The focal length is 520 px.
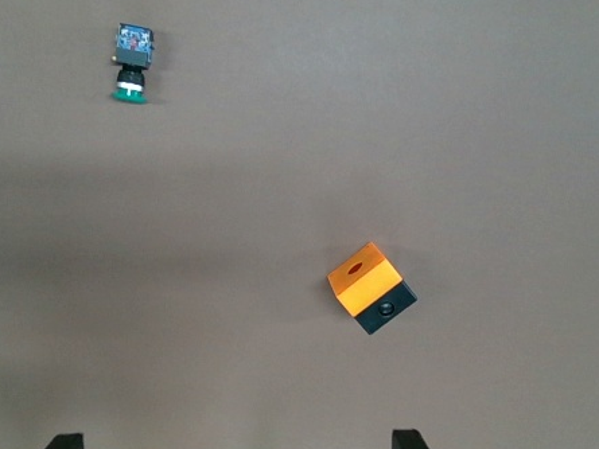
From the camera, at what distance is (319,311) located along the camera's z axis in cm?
68.1

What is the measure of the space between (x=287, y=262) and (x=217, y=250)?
8.9 cm

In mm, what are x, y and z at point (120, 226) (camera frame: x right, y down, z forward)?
(-220, 3, 629)

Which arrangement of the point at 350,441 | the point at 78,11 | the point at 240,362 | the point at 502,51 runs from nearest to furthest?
the point at 78,11 → the point at 502,51 → the point at 240,362 → the point at 350,441

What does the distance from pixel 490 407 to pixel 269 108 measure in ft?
1.70

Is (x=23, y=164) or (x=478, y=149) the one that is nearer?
(x=23, y=164)

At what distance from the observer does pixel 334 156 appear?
633 millimetres

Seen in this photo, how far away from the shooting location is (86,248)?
63.1 centimetres

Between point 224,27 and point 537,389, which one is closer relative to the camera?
point 224,27

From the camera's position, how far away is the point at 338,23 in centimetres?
59.7

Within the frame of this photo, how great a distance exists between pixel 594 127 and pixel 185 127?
0.49 meters

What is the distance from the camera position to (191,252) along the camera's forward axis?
2.117 ft

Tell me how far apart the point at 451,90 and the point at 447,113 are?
26mm

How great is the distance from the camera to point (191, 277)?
654 millimetres

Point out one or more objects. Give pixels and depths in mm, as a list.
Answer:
- orange box [370, 288]: 596 mm
- green-capped button [131, 59]: 559 mm

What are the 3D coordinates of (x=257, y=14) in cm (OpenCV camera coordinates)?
(-4.7, -23.3, 58.6)

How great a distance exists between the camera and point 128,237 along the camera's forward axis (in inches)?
24.93

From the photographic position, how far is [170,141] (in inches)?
24.04
